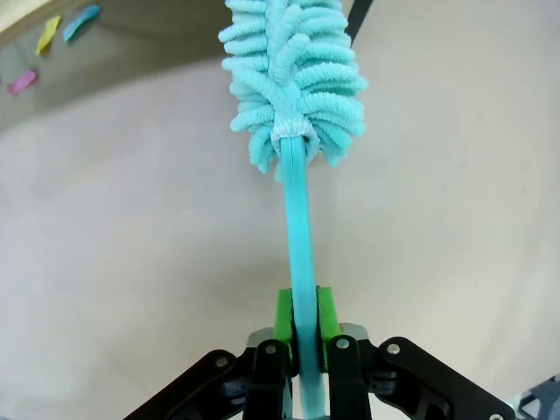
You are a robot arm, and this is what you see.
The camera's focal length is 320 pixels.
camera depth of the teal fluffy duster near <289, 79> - 111 mm.
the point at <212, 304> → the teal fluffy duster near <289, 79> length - 212 mm.
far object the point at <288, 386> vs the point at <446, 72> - The point at <446, 72>.
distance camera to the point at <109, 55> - 243 mm.
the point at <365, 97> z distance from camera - 249 mm.
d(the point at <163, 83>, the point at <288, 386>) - 253 mm.
